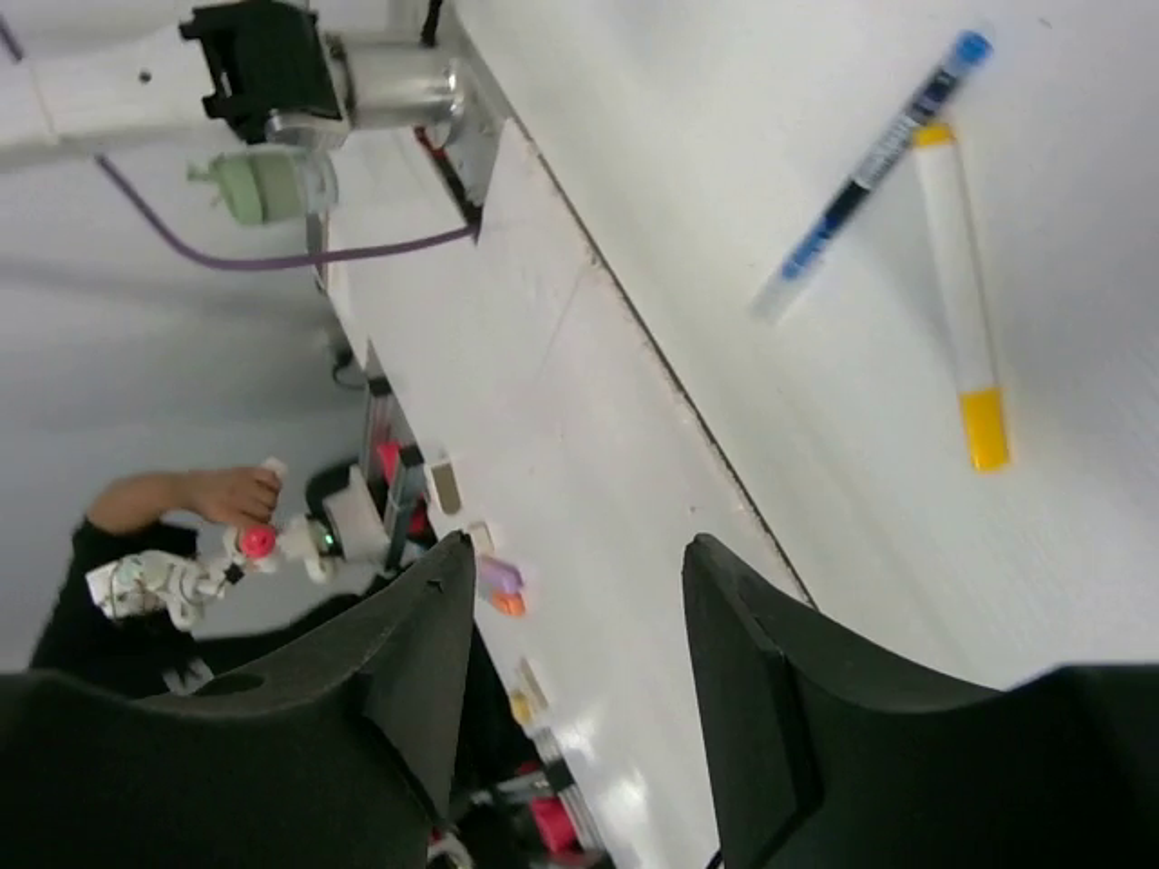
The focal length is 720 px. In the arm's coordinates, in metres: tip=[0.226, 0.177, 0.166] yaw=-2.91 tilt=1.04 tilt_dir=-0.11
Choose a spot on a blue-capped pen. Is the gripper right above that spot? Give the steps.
Blue-capped pen: pixel (971, 49)
Where the gripper would land: (1049, 348)
Error right in the picture ≈ -0.051 m
Error up in the picture ≈ 0.084 m
Picture right, in the arm's axes = (cos(yaw), sin(yaw)) = (cos(-2.91), sin(-2.91)) = (-0.973, -0.230)
Picture up, in the arm's axes = (-sin(yaw), cos(yaw)) = (0.230, -0.973)
Move = error right · picture right + error up · picture up = -0.051 · (-0.973, -0.230) + 0.084 · (0.230, -0.973) = (0.069, -0.070) m
Target = tip + move = (0.226, 0.177) + (0.069, -0.070) = (0.295, 0.107) m
Distance to move = √(0.069² + (-0.070)²) = 0.098 m
Lined up (within 0.02 m)? 0.098 ≥ 0.02, so no
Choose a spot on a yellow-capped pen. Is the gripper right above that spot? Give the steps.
Yellow-capped pen: pixel (935, 145)
Where the gripper would land: (1049, 348)
Error right in the picture ≈ -0.054 m
Error up in the picture ≈ 0.055 m
Picture right, in the arm's axes = (cos(yaw), sin(yaw)) = (cos(-2.91), sin(-2.91)) = (-0.973, -0.230)
Picture up, in the arm's axes = (-sin(yaw), cos(yaw)) = (0.230, -0.973)
Move = error right · picture right + error up · picture up = -0.054 · (-0.973, -0.230) + 0.055 · (0.230, -0.973) = (0.065, -0.041) m
Target = tip + move = (0.226, 0.177) + (0.065, -0.041) = (0.291, 0.136) m
Distance to move = √(0.065² + (-0.041)²) = 0.077 m
Lined up (within 0.02 m)? 0.077 ≥ 0.02, so no
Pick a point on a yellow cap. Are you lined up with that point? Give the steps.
Yellow cap: pixel (980, 406)
Where the gripper would land: (1049, 348)
Error right in the picture ≈ -0.012 m
Error up in the picture ≈ -0.026 m
Picture right, in the arm's axes = (cos(yaw), sin(yaw)) = (cos(-2.91), sin(-2.91)) = (-0.973, -0.230)
Picture up, in the arm's axes = (-sin(yaw), cos(yaw)) = (0.230, -0.973)
Move = error right · picture right + error up · picture up = -0.012 · (-0.973, -0.230) + (-0.026) · (0.230, -0.973) = (0.006, 0.028) m
Target = tip + move = (0.226, 0.177) + (0.006, 0.028) = (0.232, 0.205) m
Distance to move = √(0.006² + 0.028²) = 0.029 m
Lined up (within 0.02 m)? 0.029 ≥ 0.02, so no
